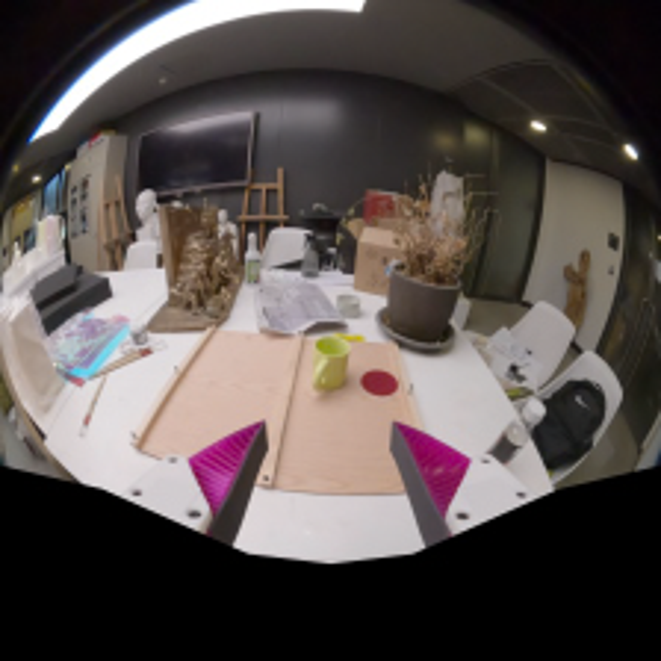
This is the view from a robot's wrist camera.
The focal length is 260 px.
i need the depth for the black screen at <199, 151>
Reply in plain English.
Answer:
The camera is separated from the black screen at <199, 151> by 1.911 m.
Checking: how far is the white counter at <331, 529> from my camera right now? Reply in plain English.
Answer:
The distance from the camera to the white counter at <331, 529> is 0.297 m.
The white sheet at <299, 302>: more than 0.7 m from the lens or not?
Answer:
yes
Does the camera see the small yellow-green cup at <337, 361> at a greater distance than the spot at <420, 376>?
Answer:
no
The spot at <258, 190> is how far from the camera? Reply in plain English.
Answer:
The spot at <258, 190> is at a depth of 2.306 m.
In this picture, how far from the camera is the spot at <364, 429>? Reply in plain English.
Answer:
Measured from the camera, the spot at <364, 429> is 0.481 m away.
